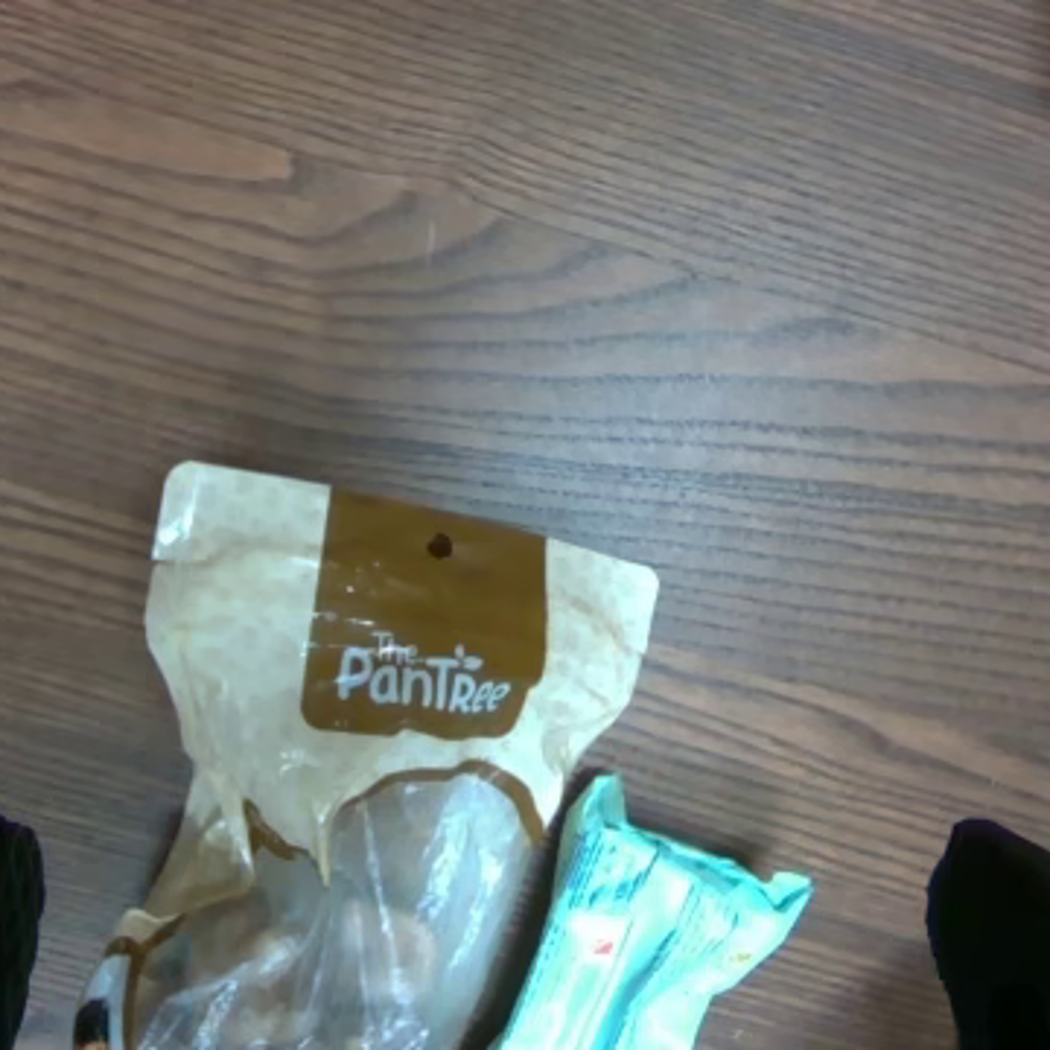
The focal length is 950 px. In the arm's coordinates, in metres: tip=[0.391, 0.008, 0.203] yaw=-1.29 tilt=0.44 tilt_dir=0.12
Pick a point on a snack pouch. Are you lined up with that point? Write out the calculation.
Snack pouch: pixel (398, 643)
Going straight down, the gripper lands at: (428, 643)
Gap right in the picture ≈ -0.008 m
Gap up in the picture ≈ 0.000 m
Picture right, in the arm's axes = (cos(yaw), sin(yaw)) = (cos(-1.29), sin(-1.29)) = (0.277, -0.961)
Picture up, in the arm's axes = (-sin(yaw), cos(yaw)) = (0.961, 0.277)
Move = gap right × picture right + gap up × picture up = -0.008 × (0.277, -0.961) + 0.000 × (0.961, 0.277) = (-0.002, 0.008) m
Target = tip + move = (0.391, 0.008) + (-0.002, 0.008) = (0.389, 0.016) m
Distance to move = √((-0.002)² + 0.008²) = 0.008 m
Lined up (within 0.02 m)? 0.008 < 0.02, so yes
